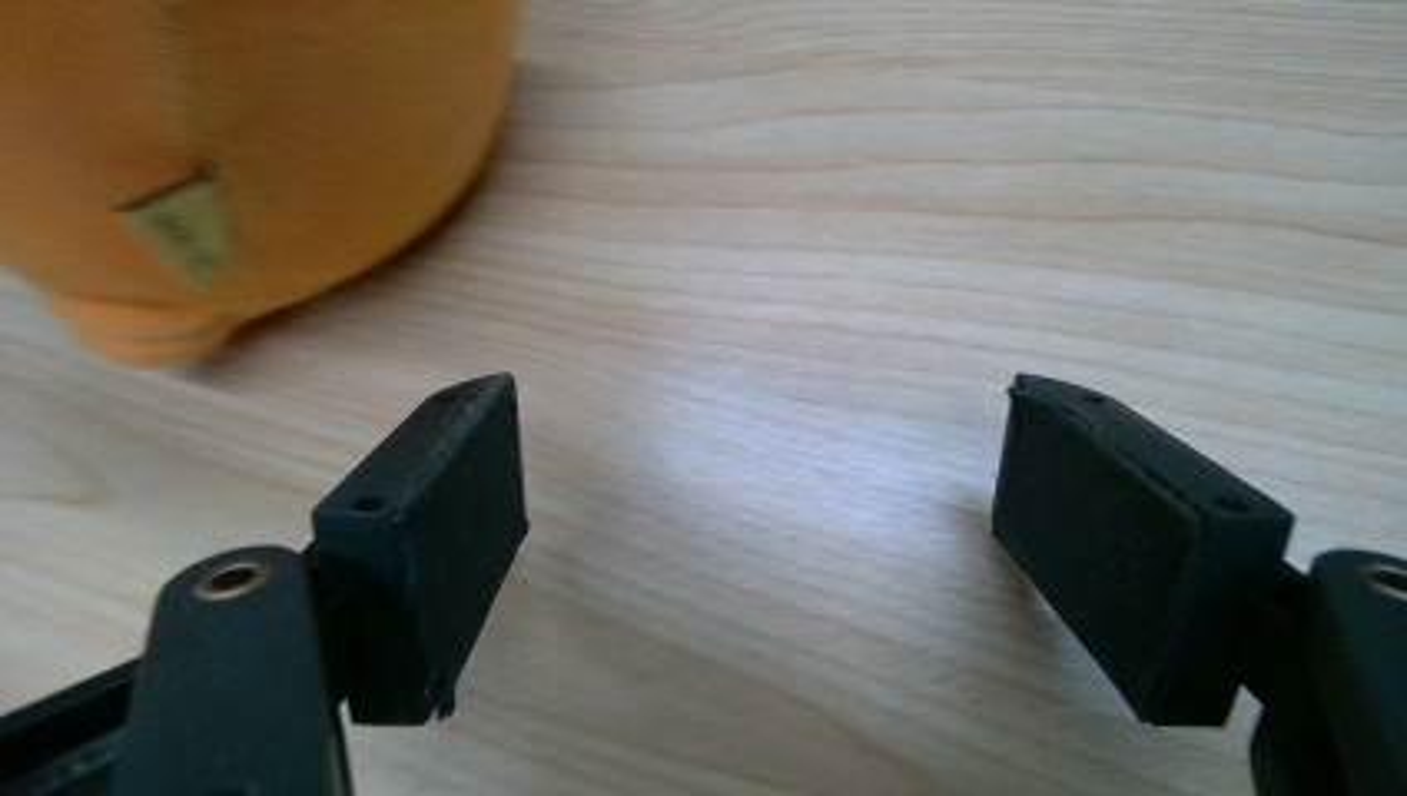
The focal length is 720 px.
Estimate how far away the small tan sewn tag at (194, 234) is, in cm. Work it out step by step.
Physical size ≈ 1.1 cm
Edges: (154, 251), (228, 221)
Size in the image = √((228 - 154)² + (251 - 221)²) = 80 px
Distance from the camera = focal length × physical size / size in the image = 720 × 1.1 / 80 = 9.9 cm
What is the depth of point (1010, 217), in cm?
13.7
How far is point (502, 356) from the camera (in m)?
0.133
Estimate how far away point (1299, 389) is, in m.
0.114
